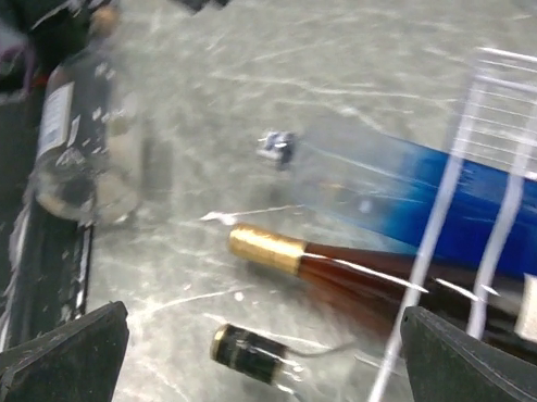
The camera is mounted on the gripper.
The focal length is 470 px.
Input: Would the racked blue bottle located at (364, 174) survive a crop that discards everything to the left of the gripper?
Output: Yes
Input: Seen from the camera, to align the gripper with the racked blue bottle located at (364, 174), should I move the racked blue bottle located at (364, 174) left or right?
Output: Left
